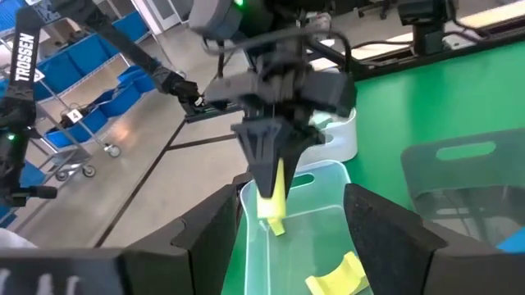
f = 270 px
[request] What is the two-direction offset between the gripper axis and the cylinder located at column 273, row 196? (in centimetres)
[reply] Go 0.1 centimetres to the left and 7.9 centimetres down.
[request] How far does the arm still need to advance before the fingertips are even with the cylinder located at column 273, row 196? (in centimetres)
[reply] Close to 13.2 centimetres.
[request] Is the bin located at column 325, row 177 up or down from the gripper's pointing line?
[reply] To aim directly at the bin located at column 325, row 177, the end effector must shift, in its own frame, down.
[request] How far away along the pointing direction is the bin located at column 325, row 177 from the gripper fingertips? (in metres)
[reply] Something like 0.216 metres.
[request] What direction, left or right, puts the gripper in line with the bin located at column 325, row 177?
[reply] The bin located at column 325, row 177? right.
